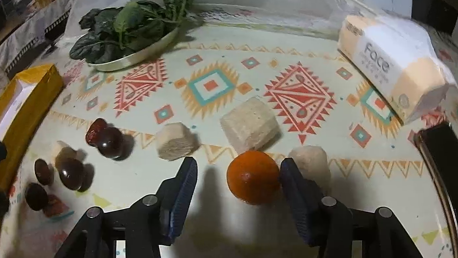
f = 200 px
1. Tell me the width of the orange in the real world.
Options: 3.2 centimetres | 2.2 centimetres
3.2 centimetres
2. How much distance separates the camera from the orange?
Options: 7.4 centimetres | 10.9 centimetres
10.9 centimetres
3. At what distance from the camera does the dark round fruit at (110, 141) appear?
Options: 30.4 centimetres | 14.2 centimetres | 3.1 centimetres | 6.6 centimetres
14.2 centimetres
